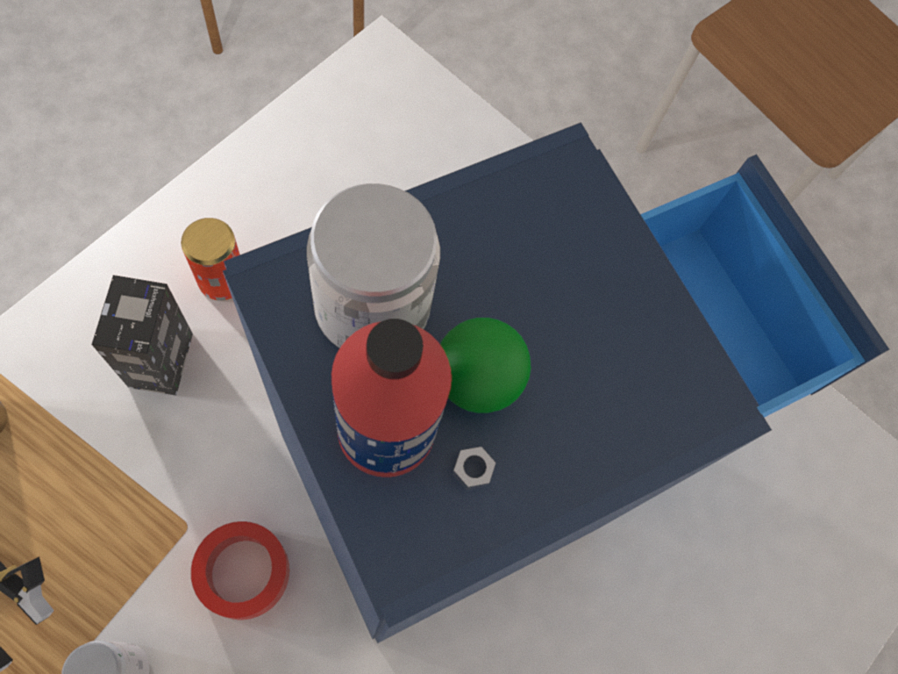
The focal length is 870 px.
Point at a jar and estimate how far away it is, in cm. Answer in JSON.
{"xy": [372, 260], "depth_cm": 54.1}
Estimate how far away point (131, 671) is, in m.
0.935
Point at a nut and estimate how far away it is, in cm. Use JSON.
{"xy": [480, 457], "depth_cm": 60.8}
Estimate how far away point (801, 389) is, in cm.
89.0
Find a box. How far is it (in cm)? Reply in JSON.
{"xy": [143, 334], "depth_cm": 98.5}
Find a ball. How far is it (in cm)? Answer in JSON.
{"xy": [486, 364], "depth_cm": 57.5}
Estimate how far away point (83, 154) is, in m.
2.187
